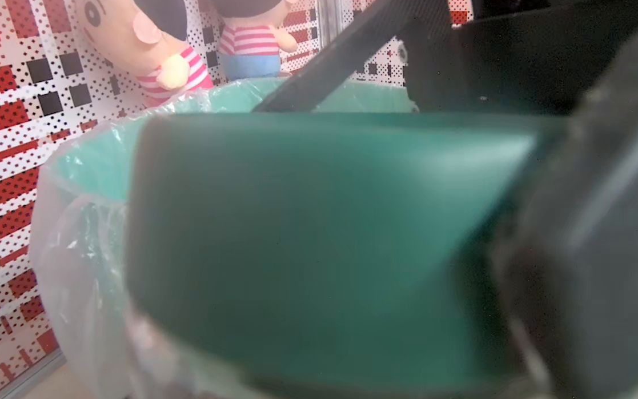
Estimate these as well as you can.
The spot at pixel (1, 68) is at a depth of 0.417 m.
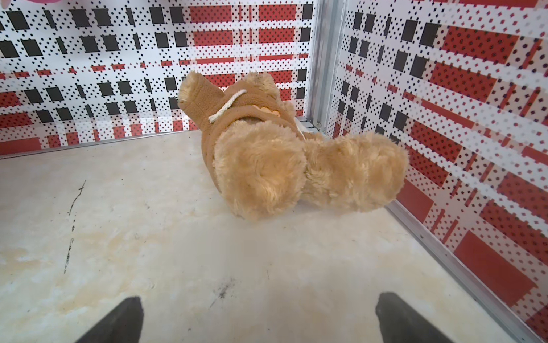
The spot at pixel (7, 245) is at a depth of 0.236 m.
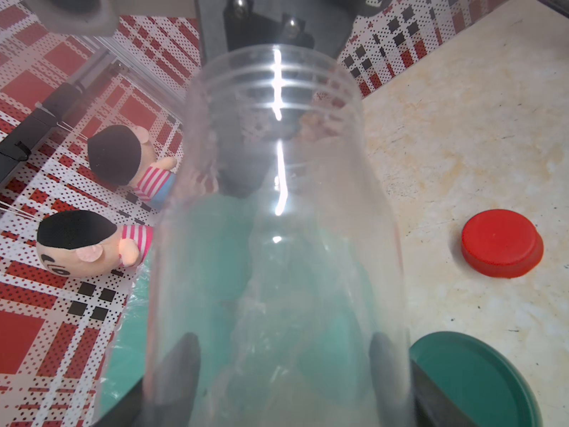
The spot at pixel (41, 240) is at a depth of 0.332 m.
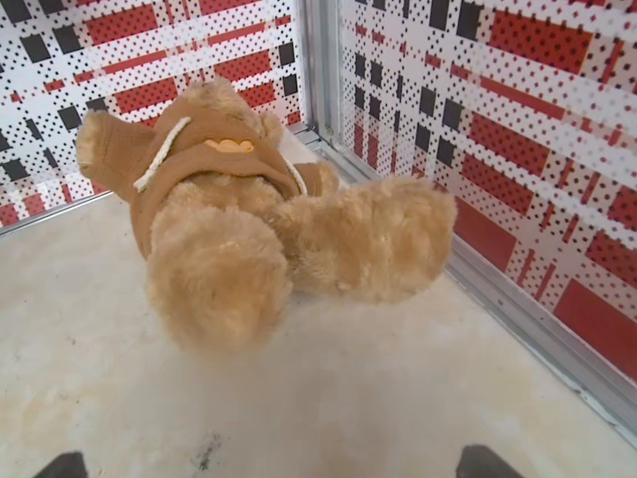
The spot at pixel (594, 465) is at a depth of 0.215 m.
